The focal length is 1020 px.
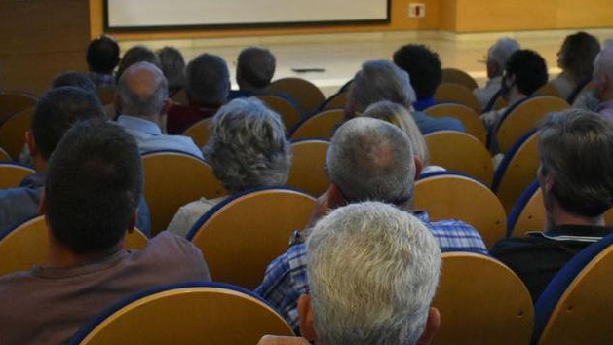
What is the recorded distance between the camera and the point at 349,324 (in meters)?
1.35

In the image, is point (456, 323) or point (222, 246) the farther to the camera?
point (222, 246)

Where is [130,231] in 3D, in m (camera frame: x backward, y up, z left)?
(-2.10, -0.12, 0.36)

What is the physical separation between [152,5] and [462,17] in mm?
3546

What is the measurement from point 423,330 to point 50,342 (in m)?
0.78

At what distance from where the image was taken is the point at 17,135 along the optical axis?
4.31 meters

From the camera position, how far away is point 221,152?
285cm

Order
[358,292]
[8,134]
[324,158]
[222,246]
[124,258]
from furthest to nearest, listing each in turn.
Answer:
[8,134]
[324,158]
[222,246]
[124,258]
[358,292]

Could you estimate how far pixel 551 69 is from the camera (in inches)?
383

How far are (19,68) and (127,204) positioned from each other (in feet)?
16.7

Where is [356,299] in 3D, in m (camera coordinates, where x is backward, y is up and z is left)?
(-1.35, -0.17, -0.07)

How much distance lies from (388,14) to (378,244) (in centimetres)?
1034

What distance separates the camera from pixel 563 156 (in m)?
2.36

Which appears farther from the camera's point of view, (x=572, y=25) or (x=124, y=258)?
(x=572, y=25)

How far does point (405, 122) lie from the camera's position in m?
2.99

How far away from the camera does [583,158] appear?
2332 mm

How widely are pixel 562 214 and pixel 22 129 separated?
264cm

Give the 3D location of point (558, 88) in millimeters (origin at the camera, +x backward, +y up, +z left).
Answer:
(-5334, 444, -1330)

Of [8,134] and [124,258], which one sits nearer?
[124,258]

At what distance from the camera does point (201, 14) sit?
1057 centimetres

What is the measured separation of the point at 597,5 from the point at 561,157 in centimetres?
1051

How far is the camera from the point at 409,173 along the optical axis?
7.80 feet

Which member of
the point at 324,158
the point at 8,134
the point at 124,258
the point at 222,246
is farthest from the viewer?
the point at 8,134
